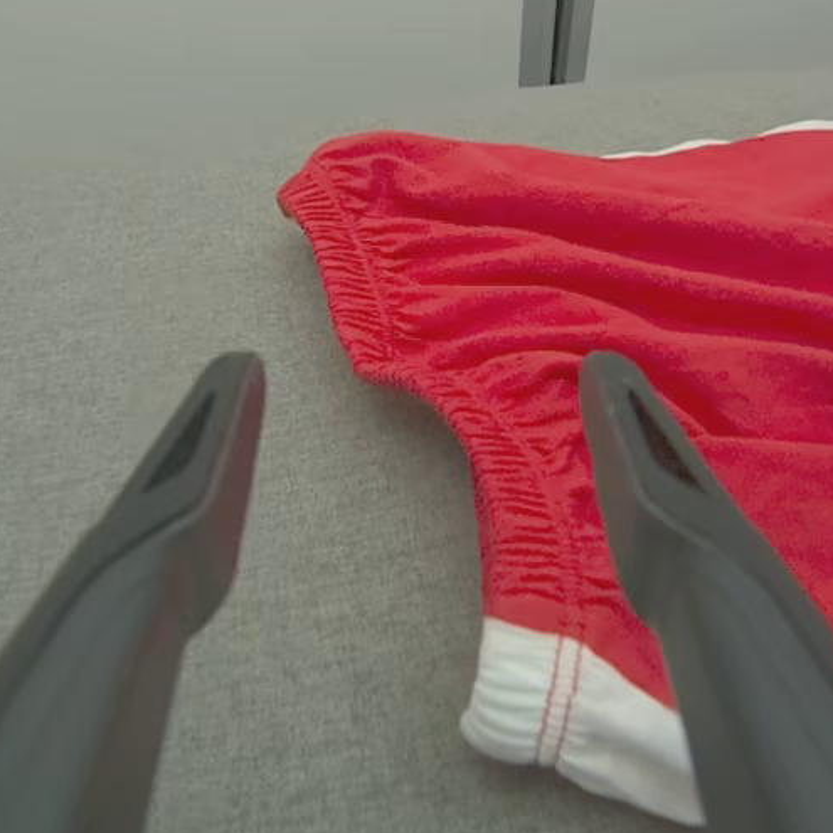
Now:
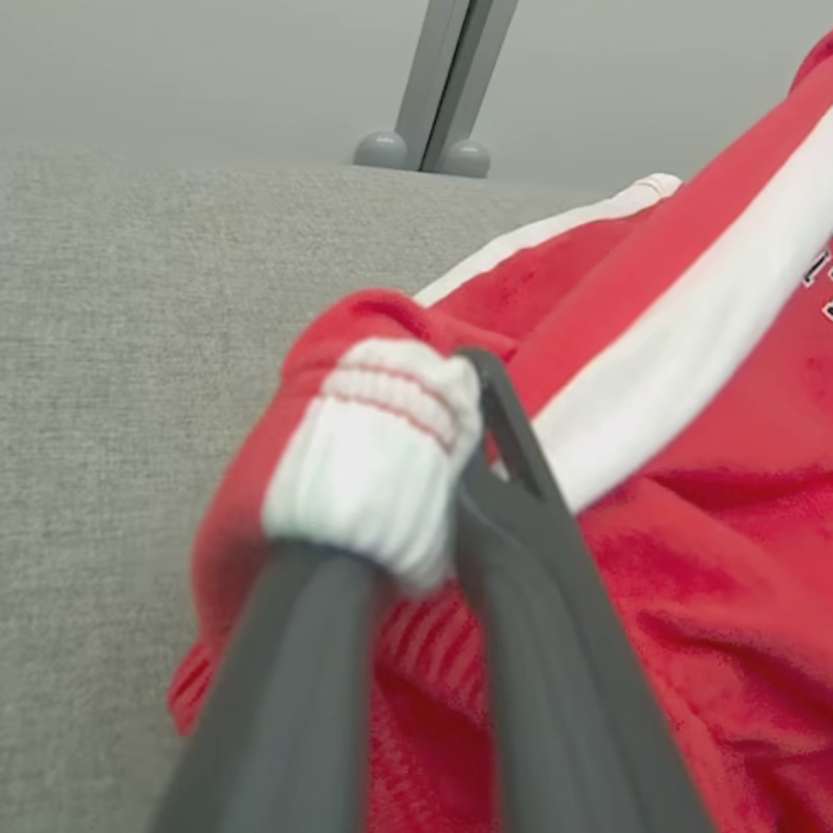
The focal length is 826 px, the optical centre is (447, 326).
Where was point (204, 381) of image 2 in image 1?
hidden
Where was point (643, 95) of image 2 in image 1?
[736, 0]
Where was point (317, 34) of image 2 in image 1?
[444, 19]
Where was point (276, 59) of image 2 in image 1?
[417, 48]
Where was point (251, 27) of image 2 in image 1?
[393, 27]
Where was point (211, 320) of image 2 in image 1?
hidden
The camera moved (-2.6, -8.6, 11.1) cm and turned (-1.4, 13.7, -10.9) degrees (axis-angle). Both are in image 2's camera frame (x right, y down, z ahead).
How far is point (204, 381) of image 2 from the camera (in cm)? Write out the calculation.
Same point in image 1: hidden, so can't triangulate
Depth ≈ 19.3 cm
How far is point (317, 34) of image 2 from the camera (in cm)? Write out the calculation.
Same point in image 1: (444, 19)
Lens distortion: small
Corrected for the turn = (444, 19) rotated by (1.4, -13.7, 10.9) degrees = (306, -25)
Disparity in y = -25 - 34 = -59 px
Pixels from centre = -25 - 326 = -351 px
Depth = (focal length × move down - pixels from centre × move ahead) / disparity = (826 × (-8.6) - (-351) × 11.1) / (-59) = (-7103.6 - (-3896.1)) / (-59) = -3207.5 / (-59) = 54.4 cm
